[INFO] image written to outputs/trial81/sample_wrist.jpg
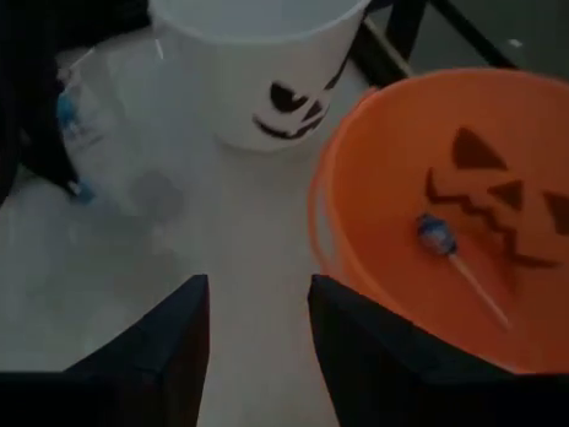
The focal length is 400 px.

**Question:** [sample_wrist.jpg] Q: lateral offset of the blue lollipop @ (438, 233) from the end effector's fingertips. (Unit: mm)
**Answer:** right: 128mm

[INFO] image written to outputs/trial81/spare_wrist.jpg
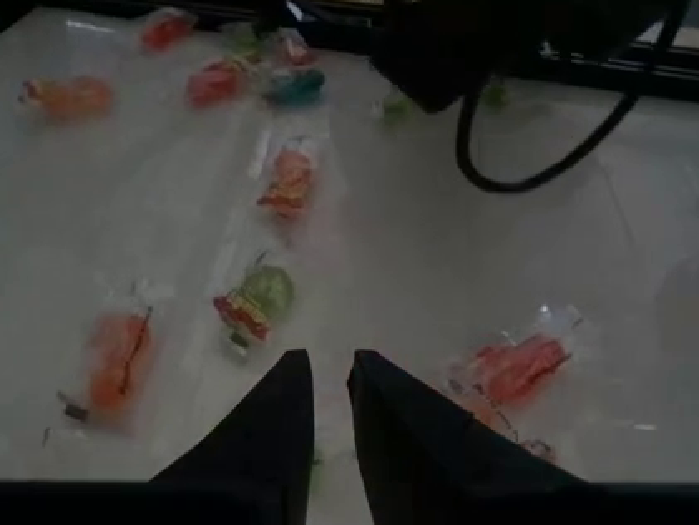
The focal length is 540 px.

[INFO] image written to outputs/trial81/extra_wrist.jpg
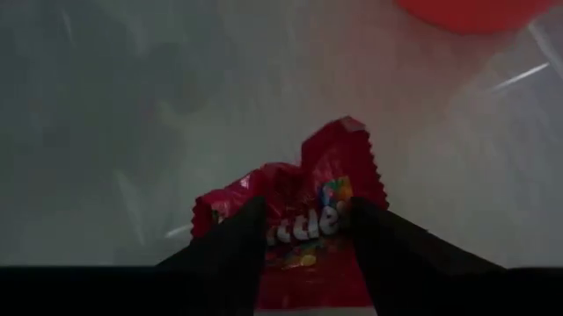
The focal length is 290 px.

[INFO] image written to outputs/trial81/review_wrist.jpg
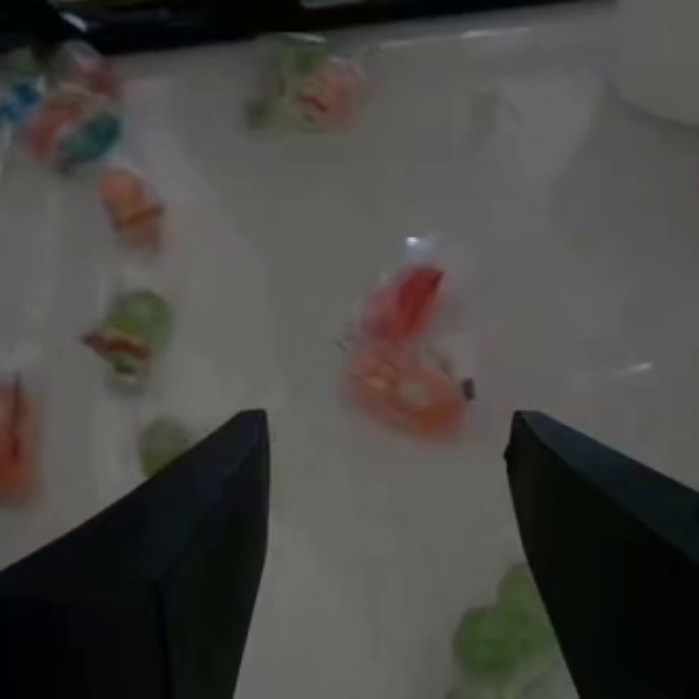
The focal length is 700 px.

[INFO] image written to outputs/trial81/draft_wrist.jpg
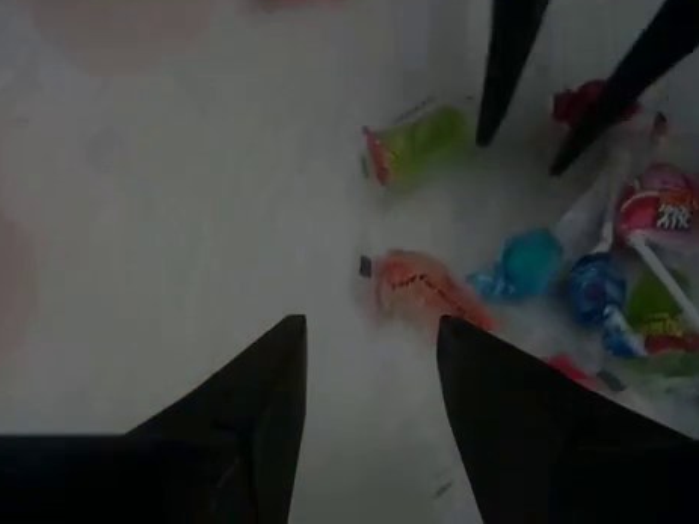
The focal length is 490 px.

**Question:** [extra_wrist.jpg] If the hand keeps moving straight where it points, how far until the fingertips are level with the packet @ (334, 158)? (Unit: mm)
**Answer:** 5mm

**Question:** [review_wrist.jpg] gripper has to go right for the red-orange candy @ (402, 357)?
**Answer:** yes

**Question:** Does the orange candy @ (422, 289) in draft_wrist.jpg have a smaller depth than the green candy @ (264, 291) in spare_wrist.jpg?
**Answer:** yes

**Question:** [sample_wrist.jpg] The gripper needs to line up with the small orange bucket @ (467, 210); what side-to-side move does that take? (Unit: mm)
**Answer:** right: 146mm

